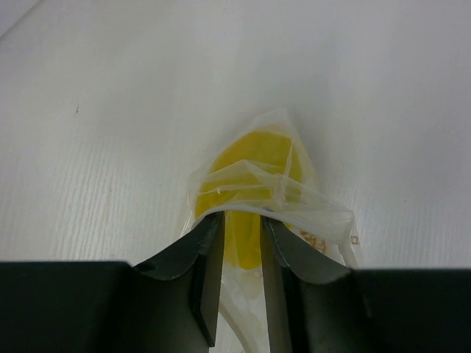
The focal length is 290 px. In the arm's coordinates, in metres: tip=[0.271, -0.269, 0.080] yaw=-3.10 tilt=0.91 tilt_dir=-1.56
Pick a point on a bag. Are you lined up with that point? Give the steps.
Bag: at (263, 176)
Spot straight below the gripper: (240, 213)
Gap right in the image ≈ 0.014 m
Gap up in the image ≈ 0.019 m
Image right, in the arm's axes = (cos(yaw), sin(yaw)) = (cos(-3.10), sin(-3.10)) = (-0.999, -0.042)
Image up, in the arm's axes = (-sin(yaw), cos(yaw)) = (0.042, -0.999)
Move = gap right × image right + gap up × image up = 0.014 × (-0.999, -0.042) + 0.019 × (0.042, -0.999) = (-0.013, -0.020) m
New position = tip + move = (0.271, -0.269) + (-0.013, -0.020) = (0.258, -0.289) m
Distance to move = √((-0.013)² + (-0.020)²) = 0.024 m
Lined up (within 0.02 m)? 0.024 ≥ 0.02, so no
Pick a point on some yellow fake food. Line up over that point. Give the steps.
Yellow fake food: at (263, 154)
Spot straight below the gripper: (240, 213)
Gap right in the image ≈ 0.015 m
Gap up in the image ≈ 0.034 m
Image right, in the arm's axes = (cos(yaw), sin(yaw)) = (cos(-3.10), sin(-3.10)) = (-0.999, -0.042)
Image up, in the arm's axes = (-sin(yaw), cos(yaw)) = (0.042, -0.999)
Move = gap right × image right + gap up × image up = 0.015 × (-0.999, -0.042) + 0.034 × (0.042, -0.999) = (-0.014, -0.035) m
New position = tip + move = (0.271, -0.269) + (-0.014, -0.035) = (0.257, -0.304) m
Distance to move = √((-0.014)² + (-0.035)²) = 0.038 m
Lined up before the move (within 0.02 m)? 0.038 ≥ 0.02, so no
